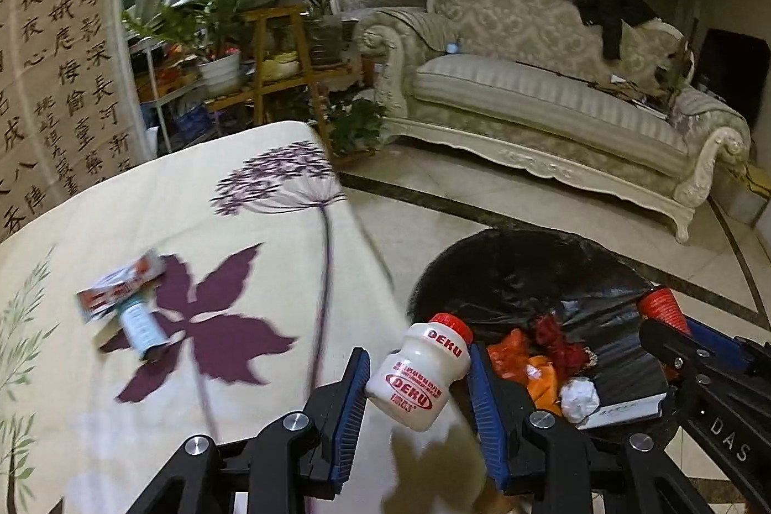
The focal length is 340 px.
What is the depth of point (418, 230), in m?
1.208
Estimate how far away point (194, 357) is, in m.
0.147
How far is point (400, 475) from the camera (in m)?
0.119
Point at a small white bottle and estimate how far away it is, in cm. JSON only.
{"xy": [418, 376], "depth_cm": 10.1}
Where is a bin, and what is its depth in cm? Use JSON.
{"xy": [524, 272], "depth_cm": 38.3}
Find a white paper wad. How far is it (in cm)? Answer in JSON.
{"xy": [578, 397], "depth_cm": 27.6}
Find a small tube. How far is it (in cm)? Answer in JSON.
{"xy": [140, 324], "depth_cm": 14.6}
